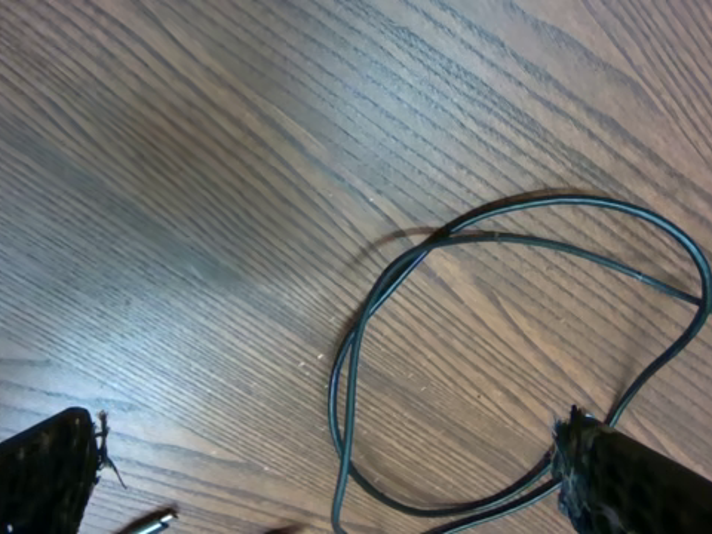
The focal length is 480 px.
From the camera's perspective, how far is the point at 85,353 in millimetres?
231

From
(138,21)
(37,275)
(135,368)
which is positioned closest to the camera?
(138,21)

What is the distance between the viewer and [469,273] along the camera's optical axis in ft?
0.84

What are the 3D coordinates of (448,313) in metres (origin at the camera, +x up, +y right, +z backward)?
(-0.025, 0.050, -0.262)

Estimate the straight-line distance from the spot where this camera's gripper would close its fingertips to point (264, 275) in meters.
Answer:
0.15

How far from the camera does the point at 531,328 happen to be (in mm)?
277

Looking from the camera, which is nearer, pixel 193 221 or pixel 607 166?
pixel 193 221

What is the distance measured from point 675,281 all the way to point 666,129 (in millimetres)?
90

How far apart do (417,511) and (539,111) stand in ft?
0.82

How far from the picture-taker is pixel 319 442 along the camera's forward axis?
0.28 metres

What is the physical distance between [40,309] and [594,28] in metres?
0.29

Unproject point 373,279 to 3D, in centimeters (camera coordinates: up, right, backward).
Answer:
(-0.6, 0.8, -24.6)

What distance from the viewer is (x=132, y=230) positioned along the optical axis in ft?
0.70

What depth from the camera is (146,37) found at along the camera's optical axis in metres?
0.19

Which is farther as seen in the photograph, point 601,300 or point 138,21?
point 601,300

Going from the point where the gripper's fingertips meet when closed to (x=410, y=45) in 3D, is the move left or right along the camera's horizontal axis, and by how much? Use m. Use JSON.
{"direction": "right", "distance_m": 0.028}

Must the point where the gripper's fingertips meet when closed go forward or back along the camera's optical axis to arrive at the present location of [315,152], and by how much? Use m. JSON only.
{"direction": "forward", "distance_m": 0.122}

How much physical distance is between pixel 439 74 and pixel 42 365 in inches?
9.22

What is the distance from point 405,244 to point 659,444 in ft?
0.80

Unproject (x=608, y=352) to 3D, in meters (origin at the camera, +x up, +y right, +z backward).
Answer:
(-0.051, 0.152, -0.294)

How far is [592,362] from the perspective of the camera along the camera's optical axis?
295 mm

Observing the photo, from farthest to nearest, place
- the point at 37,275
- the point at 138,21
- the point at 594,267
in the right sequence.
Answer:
1. the point at 594,267
2. the point at 37,275
3. the point at 138,21

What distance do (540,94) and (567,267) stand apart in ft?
0.31

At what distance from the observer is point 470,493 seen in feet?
1.04

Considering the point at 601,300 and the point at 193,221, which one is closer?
the point at 193,221

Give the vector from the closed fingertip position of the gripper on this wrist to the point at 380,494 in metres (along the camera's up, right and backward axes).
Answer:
(-0.109, 0.020, -0.207)

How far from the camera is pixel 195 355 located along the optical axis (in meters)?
0.24
